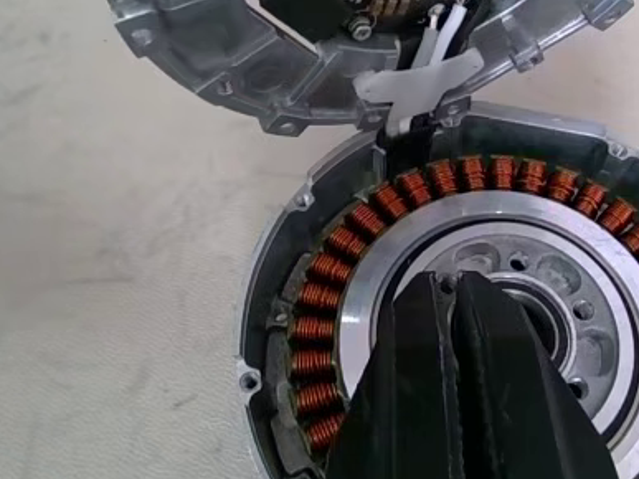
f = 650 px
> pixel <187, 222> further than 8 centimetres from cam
yes
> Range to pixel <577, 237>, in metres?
The camera is 0.116 metres from pixel <577, 237>.
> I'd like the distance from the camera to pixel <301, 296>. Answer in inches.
About 4.6 inches from the camera.
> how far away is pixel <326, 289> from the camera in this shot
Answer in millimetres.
117 millimetres or so.
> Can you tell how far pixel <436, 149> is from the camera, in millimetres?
Maybe 128 millimetres.
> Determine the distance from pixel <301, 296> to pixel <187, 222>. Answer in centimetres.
Just about 4.4 centimetres.
